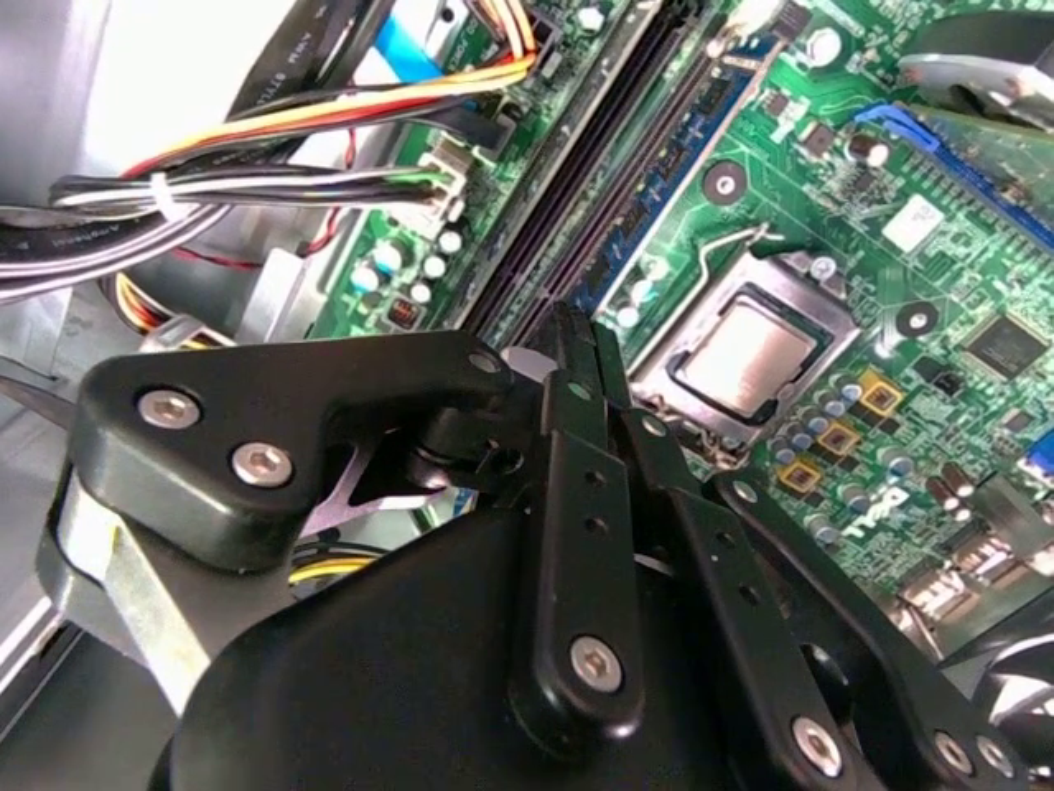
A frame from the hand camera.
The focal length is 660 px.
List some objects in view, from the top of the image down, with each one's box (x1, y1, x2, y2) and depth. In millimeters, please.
green motherboard: [315, 0, 1054, 653], 189 mm
blue RAM stick: [571, 36, 784, 315], 166 mm
blue RAM stick: [855, 104, 1054, 252], 155 mm
black cable: [99, 183, 435, 214], 145 mm

